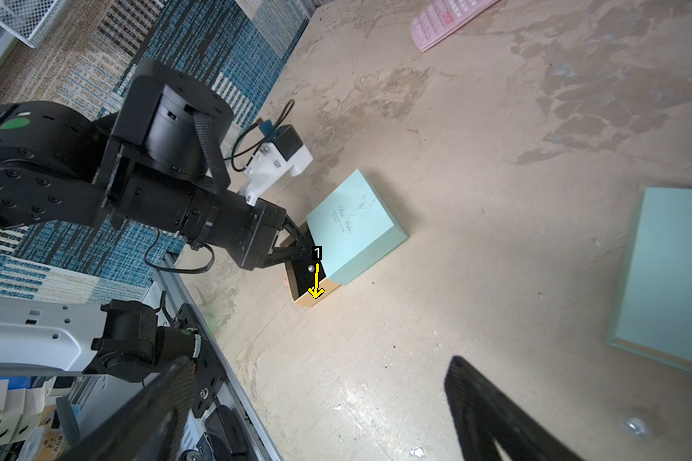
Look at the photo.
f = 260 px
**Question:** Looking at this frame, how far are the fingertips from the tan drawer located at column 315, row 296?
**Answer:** 0.229 meters

